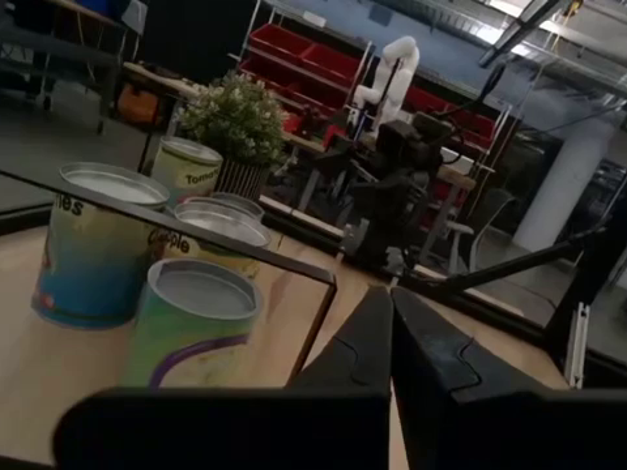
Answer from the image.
Let me know whether the cans at pixel (195, 320) is farther from the camera than 11 centimetres.
A: No B: Yes
-> B
For this image, determine the depth of point (570, 115).
A: 444 centimetres B: 257 centimetres
-> A
Point (546, 89) is how far from the camera?
A: 115 centimetres B: 446 centimetres C: 181 centimetres D: 284 centimetres
-> B
What is the distance between the camera and point (109, 221)?
A: 28 centimetres B: 56 centimetres
-> A
What's the camera's distance to point (370, 46)?
A: 455 centimetres B: 4685 centimetres C: 2153 centimetres D: 989 centimetres
-> A
